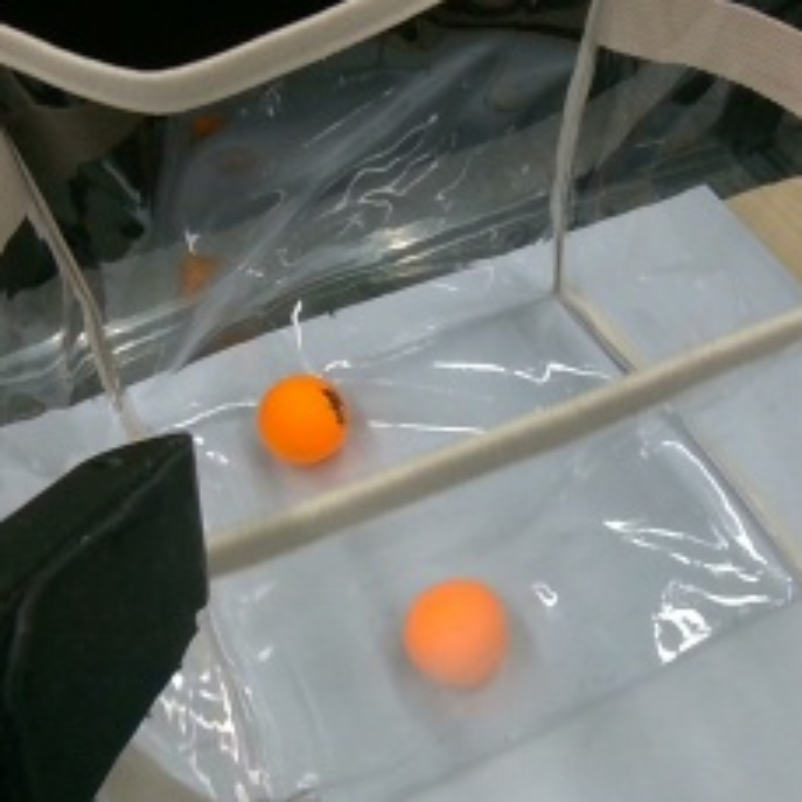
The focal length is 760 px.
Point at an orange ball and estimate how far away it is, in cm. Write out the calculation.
Position in the image: (457, 635)
Opposite edges: (455, 579), (455, 688)
Size in pixels = 688 - 579 = 109 px
Real size ≈ 4.2 cm
Distance from the camera = focal length · real size / size in pixels = 760 · 4.2 / 109 = 29.3 cm
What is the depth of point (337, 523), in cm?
11.3
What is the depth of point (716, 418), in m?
0.37
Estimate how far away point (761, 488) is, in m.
0.35
